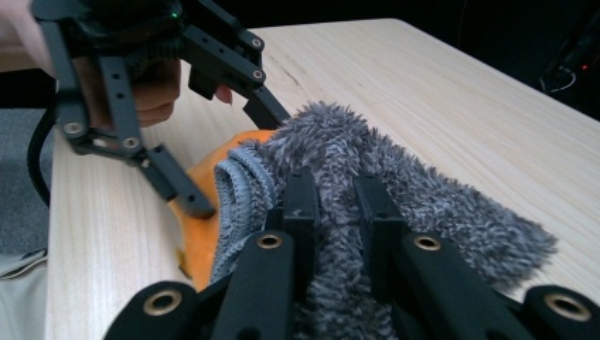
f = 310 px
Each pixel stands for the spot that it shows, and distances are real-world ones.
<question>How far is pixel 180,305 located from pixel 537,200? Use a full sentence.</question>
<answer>Pixel 537,200 lies at a distance from pixel 180,305 of about 32.7 centimeters.</answer>
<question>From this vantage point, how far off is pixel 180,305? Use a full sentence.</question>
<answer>The range from the camera to pixel 180,305 is 5.4 centimeters.</answer>
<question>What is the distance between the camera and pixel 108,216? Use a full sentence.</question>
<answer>From where the picture was taken, pixel 108,216 is about 22.2 centimeters away.</answer>
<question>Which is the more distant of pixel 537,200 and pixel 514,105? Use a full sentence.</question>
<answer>When pixel 537,200 and pixel 514,105 are compared by camera distance, the farther is pixel 514,105.</answer>
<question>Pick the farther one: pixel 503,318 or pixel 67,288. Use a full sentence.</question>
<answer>Looking at pixel 503,318 and pixel 67,288, the one further back is pixel 67,288.</answer>
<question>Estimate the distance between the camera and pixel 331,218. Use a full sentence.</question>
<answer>In camera coordinates, pixel 331,218 has a depth of 8.5 centimeters.</answer>
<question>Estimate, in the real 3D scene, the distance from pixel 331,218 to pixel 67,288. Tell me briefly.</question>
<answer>Straight-line distance, pixel 331,218 to pixel 67,288: 18.7 centimeters.</answer>
